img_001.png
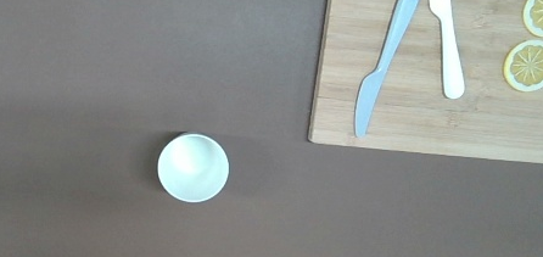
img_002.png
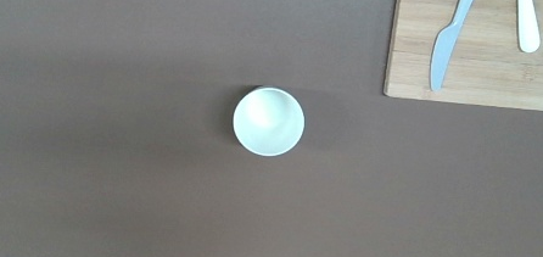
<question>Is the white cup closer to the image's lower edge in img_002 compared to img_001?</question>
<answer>no</answer>
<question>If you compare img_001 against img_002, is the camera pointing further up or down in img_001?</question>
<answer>up</answer>
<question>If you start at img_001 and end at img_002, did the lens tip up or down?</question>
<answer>down</answer>
